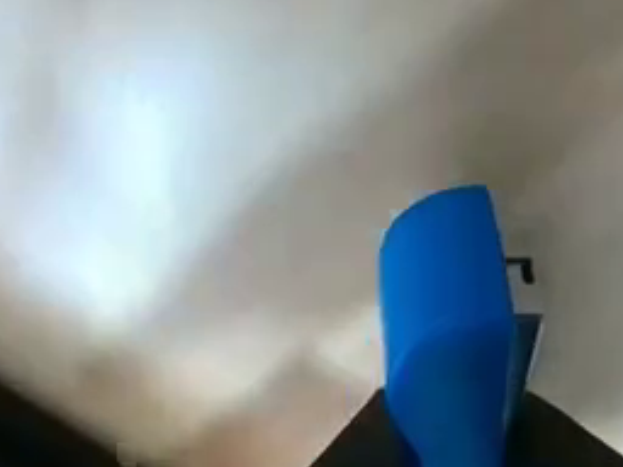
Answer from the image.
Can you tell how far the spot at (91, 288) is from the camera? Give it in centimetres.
Approximately 11.0 cm
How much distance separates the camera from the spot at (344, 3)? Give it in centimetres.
Approximately 7.1 cm
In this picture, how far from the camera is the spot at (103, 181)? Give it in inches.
Approximately 3.7 in
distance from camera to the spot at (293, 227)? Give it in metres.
Approximately 0.092 m
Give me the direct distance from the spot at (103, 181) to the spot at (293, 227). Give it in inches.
Approximately 0.9 in
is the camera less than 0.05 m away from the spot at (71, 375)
No
